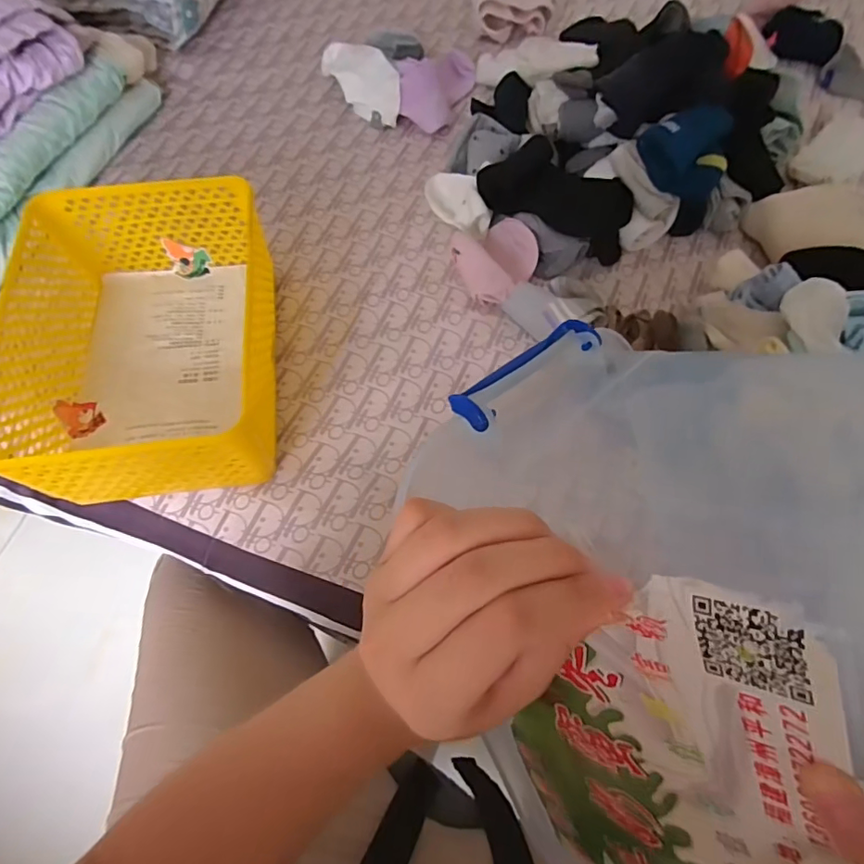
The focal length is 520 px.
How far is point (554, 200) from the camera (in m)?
0.529
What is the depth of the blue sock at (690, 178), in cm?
54.6
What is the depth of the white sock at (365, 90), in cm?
65.8
